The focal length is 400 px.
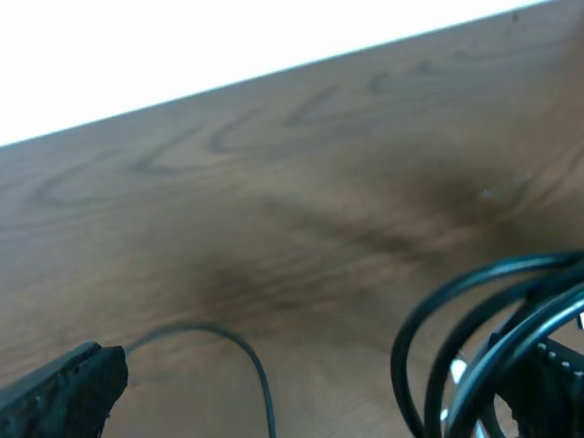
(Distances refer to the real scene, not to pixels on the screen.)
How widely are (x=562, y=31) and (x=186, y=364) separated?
78.8cm

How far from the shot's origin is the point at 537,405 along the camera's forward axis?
0.258 feet

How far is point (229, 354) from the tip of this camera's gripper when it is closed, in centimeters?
27.8

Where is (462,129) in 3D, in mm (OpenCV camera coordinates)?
(229, -120, 517)

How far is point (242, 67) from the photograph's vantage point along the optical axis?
55.2 centimetres

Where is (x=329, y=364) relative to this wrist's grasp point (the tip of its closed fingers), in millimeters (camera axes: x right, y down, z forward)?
(30, 95, 253)

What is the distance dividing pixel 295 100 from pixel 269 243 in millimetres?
231

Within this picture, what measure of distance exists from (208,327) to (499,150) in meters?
0.413

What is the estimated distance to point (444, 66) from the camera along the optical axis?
1.954 feet

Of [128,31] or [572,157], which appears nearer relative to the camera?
[128,31]

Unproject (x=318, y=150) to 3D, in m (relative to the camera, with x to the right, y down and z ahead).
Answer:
(0.033, -0.086, 0.493)

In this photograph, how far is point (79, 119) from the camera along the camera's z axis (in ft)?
1.701

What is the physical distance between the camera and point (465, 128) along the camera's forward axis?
1.701ft

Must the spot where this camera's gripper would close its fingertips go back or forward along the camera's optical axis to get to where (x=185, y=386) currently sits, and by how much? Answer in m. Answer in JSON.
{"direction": "forward", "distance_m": 0.243}

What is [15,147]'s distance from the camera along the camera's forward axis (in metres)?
0.494

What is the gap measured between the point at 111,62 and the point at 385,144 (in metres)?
0.347

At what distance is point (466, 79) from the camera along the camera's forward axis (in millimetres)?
578

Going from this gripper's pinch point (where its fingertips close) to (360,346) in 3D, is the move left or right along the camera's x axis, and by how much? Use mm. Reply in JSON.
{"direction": "right", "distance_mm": 59}

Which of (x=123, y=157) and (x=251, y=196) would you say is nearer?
(x=251, y=196)

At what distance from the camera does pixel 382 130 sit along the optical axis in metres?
0.514

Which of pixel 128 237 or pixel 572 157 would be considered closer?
pixel 128 237

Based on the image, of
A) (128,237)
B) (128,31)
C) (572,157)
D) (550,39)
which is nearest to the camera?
(128,237)

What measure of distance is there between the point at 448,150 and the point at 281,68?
0.265m

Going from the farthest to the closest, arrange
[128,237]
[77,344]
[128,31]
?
[128,31] > [128,237] > [77,344]

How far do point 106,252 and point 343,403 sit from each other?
0.903 feet

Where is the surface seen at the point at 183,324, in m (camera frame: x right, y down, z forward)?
(-0.100, 0.097, 0.368)

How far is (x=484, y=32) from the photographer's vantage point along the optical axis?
0.653 meters
